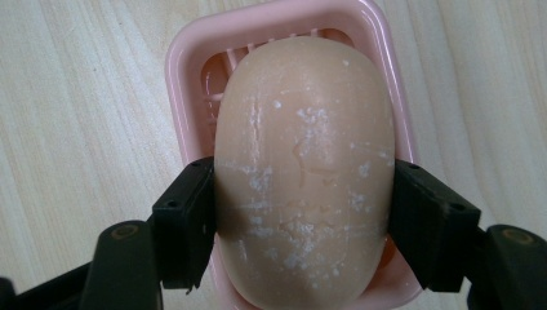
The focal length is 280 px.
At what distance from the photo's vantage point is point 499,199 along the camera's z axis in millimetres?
136

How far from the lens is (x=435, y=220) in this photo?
6.6 centimetres

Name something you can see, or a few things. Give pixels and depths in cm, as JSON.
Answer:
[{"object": "pink soap dish", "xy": [183, 58], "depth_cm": 10.4}]

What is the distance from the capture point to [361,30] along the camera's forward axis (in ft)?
0.34

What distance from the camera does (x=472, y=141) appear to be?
135 millimetres

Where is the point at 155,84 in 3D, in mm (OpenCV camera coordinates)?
(-58, -34, 137)

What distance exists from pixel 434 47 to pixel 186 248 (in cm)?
14.0

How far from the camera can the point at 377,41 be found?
103 millimetres

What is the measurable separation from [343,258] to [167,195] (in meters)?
0.05

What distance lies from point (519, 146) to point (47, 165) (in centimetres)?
23.2

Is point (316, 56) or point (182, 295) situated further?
point (182, 295)

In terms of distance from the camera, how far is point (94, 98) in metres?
0.14

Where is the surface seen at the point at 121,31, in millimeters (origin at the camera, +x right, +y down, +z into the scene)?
(-74, -60, 137)

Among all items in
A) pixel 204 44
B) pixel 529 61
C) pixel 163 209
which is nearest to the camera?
pixel 163 209

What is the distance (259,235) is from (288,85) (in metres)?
0.04

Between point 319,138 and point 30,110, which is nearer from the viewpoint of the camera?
point 319,138

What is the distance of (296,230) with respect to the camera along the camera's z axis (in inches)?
2.77

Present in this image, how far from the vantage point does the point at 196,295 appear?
139mm
